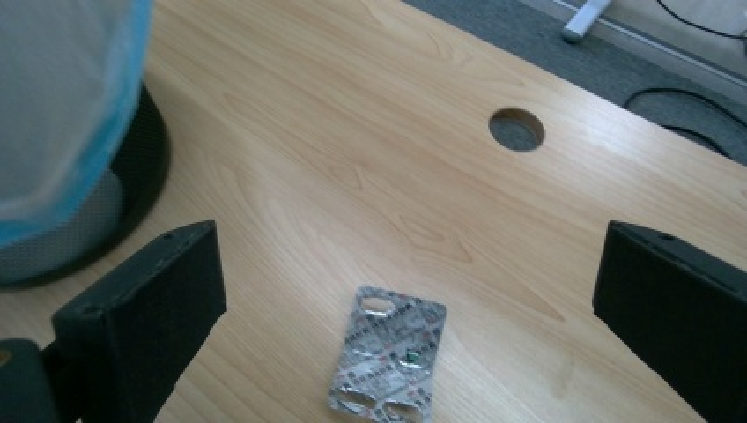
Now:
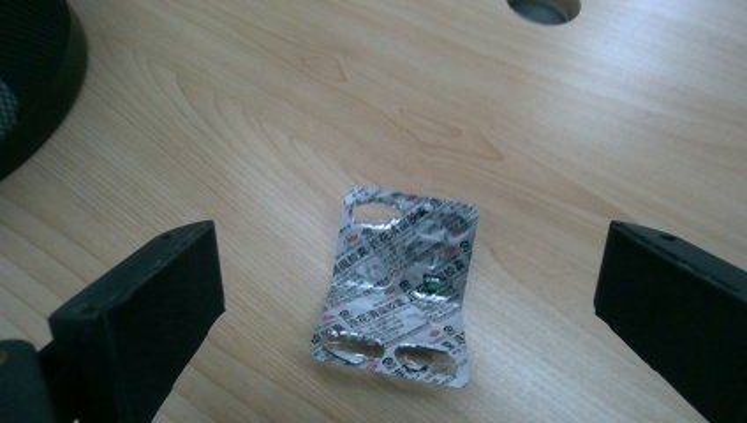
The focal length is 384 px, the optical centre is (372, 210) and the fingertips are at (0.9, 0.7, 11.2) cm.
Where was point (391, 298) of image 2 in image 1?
[383, 364]
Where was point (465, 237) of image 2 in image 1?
[437, 326]
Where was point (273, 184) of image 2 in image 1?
[305, 270]
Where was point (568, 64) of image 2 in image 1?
[529, 186]
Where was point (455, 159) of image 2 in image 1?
[437, 259]
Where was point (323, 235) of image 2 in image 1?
[338, 312]
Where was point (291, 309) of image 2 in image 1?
[313, 365]
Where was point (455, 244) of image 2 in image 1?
[429, 330]
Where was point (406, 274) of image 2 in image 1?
[394, 348]
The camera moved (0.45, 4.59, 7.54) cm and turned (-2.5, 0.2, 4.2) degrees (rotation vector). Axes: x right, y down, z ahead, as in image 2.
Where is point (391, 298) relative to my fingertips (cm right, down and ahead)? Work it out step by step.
In image 1: (383, 364)
Lens distortion: small
Corrected for the turn = (383, 364) rotated by (2.5, -0.2, -4.2) degrees = (392, 344)
Shift in y = 344 − 298 = 46 px
Pixels from centre = 344 − 210 = 134 px
Depth = (focal length × move down − pixels from centre × move ahead) / shift = (384 × 4.59 − 134 × 7.54) / 46 = (1762.56 − 1010.36) / 46 = 752.2 / 46 = 16.4 cm
Right of the camera = (x − centre x) × depth / focal length = (391 − 372) × 16.4 / 384 = 0.8 cm
Down from the camera = (y − centre y) × depth / focal length = (298 − 210) × 16.4 / 384 = 3.8 cm
From the fingertips = (right, down, depth) − fingertips = (0.8, 3.8, 16.4) − (0.9, 0.7, 11.2) = (-0.1, 3.1, 5.2) cm
Between the fingers? no
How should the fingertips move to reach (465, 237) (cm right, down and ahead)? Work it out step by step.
In image 1: (437, 326)
Lens distortion: small
Corrected for the turn = (437, 326) rotated by (2.5, -0.2, -4.2) degrees = (442, 303)
Shift in y = 303 − 237 = 66 px
Pixels from centre = 303 − 210 = 93 px
Depth = (focal length × move down − pixels from centre × move ahead) / shift = (384 × 4.59 − 93 × 7.54) / 66 = (1762.56 − 701.22) / 66 = 1061.34 / 66 = 16.1 cm
Right of the camera = (x − centre x) × depth / focal length = (465 − 372) × 16.1 / 384 = 3.9 cm
Down from the camera = (y − centre y) × depth / focal length = (237 − 210) × 16.1 / 384 = 1.1 cm
From the fingertips = (right, down, depth) − fingertips = (3.9, 1.1, 16.1) − (0.9, 0.7, 11.2) = (3.0, 0.4, 4.9) cm
Between the fingers? no
